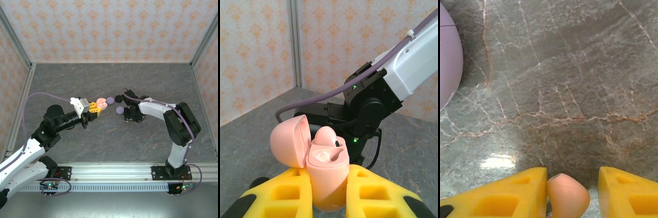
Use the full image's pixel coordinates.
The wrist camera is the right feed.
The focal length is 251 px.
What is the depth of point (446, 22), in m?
0.07
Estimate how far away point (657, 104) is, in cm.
8.4
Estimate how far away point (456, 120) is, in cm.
9.4
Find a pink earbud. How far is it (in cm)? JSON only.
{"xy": [567, 199], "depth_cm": 8.7}
